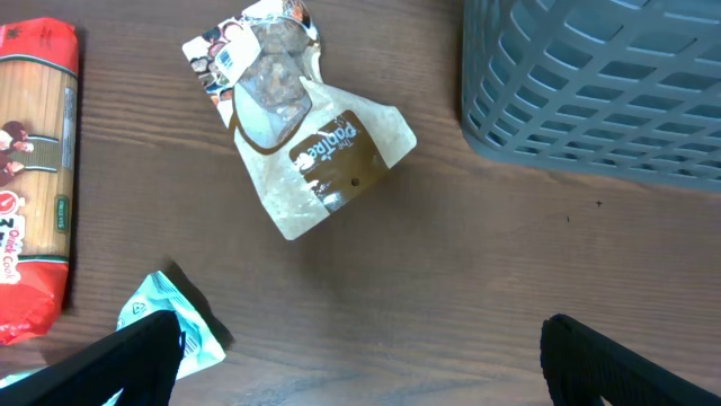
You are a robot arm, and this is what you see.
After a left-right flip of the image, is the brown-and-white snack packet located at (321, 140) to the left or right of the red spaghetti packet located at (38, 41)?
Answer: left
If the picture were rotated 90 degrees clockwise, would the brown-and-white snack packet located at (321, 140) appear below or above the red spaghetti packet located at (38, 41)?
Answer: below
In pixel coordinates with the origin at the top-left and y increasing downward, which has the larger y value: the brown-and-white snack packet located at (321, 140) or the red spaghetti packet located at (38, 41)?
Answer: the brown-and-white snack packet
